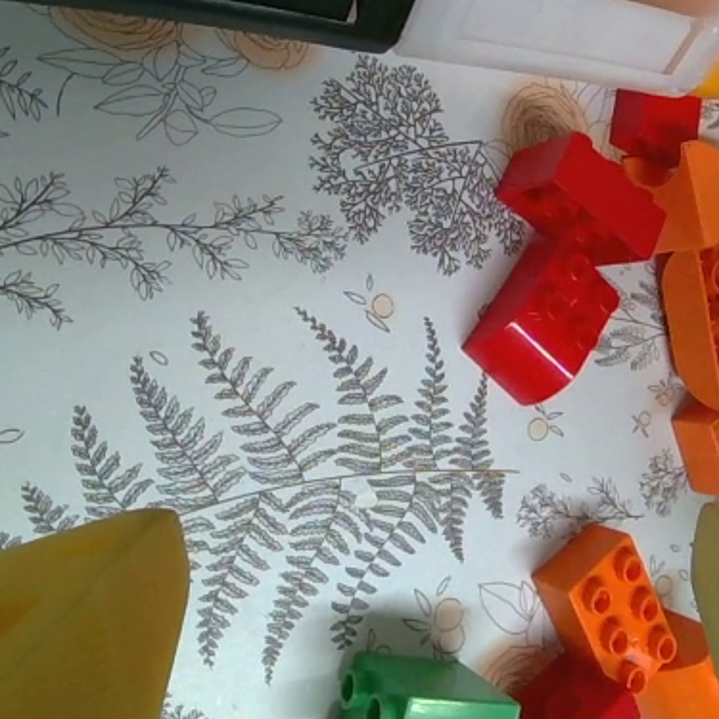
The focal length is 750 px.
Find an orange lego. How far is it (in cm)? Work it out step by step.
Position in the image: (597, 591)
Edges: (558, 635), (652, 591)
Span in the image = √((652 − 558)² + (635 − 591)²) = 104 px
Real span ≈ 3.5 cm
Distance from the camera = focal length × real span ÷ span in the image = 750 × 3.5 ÷ 104 = 25.2 cm
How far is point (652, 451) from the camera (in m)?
0.287
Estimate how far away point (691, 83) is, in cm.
26.6
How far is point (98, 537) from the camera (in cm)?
8.2
